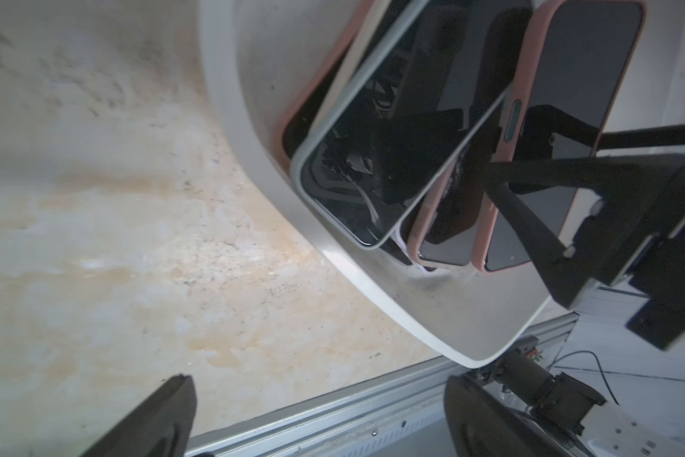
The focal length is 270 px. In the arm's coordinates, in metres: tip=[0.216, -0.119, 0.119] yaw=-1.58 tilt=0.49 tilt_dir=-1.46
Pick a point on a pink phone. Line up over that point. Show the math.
Pink phone: pixel (582, 73)
Spot straight below the gripper: (237, 251)
Offset right in the image ~ 0.170 m
Offset up in the image ~ 0.098 m
Image right, in the arm's axes = (cos(yaw), sin(yaw)) = (cos(-1.58), sin(-1.58)) = (-0.009, -1.000)
Image up, in the arm's axes = (-sin(yaw), cos(yaw)) = (1.000, -0.009)
Move = offset right * image right + offset up * image up = 0.170 * (-0.009, -1.000) + 0.098 * (1.000, -0.009) = (0.096, -0.171) m
Target = tip + move = (0.216, -0.119) + (0.096, -0.171) = (0.312, -0.290) m
Length of the move = sqrt(0.096**2 + (-0.171)**2) = 0.196 m
Lined up before the move (within 0.02 m)? 0.196 >= 0.02, so no
